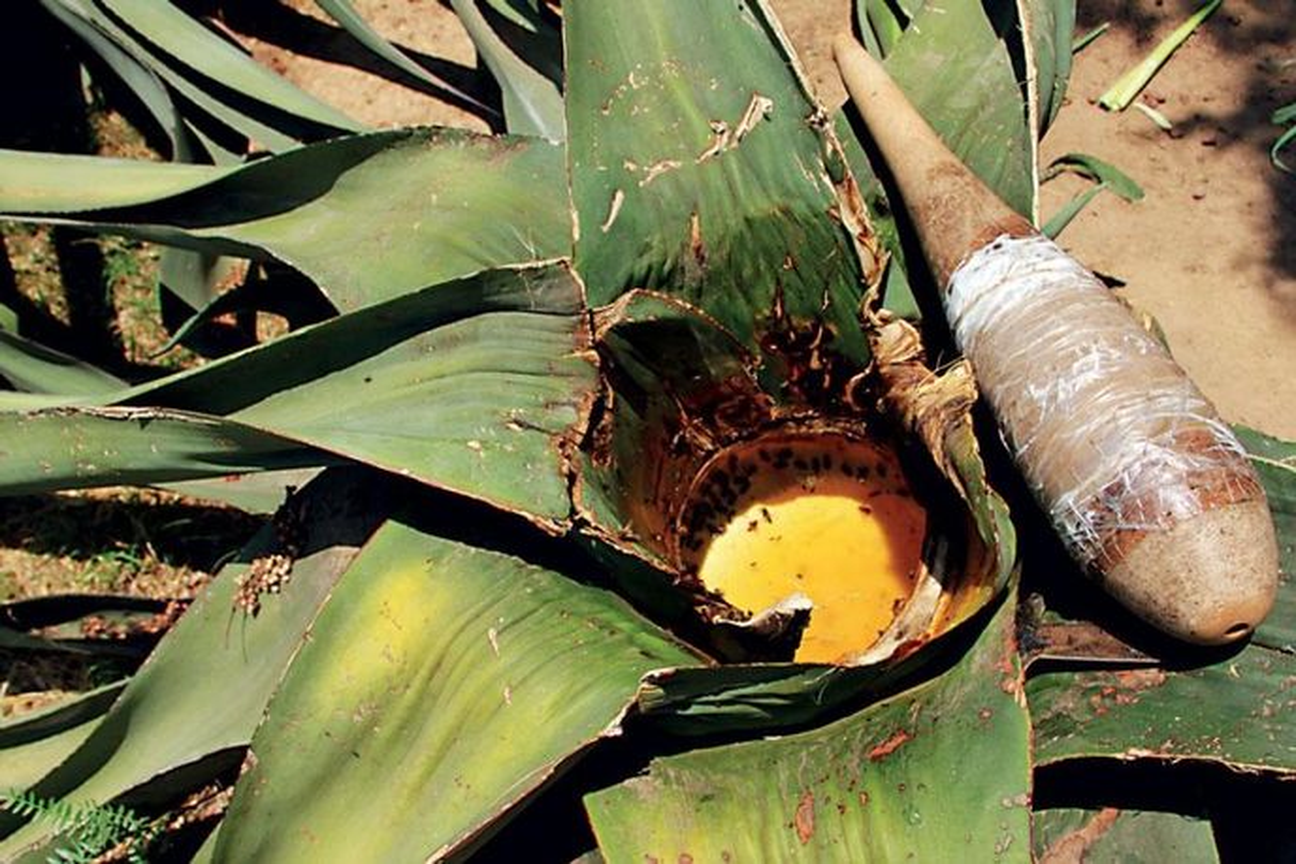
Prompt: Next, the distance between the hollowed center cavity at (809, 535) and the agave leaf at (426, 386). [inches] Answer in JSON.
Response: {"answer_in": 19.2}

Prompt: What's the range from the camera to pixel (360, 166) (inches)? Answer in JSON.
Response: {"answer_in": 74.4}

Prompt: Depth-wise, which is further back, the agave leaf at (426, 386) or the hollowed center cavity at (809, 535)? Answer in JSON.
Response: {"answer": "hollowed center cavity"}

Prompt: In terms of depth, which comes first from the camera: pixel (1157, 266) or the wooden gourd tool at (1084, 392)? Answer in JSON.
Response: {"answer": "wooden gourd tool at (1084, 392)"}

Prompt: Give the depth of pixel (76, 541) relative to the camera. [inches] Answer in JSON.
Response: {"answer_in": 98.4}

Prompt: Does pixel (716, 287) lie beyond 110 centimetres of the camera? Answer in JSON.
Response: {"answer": true}

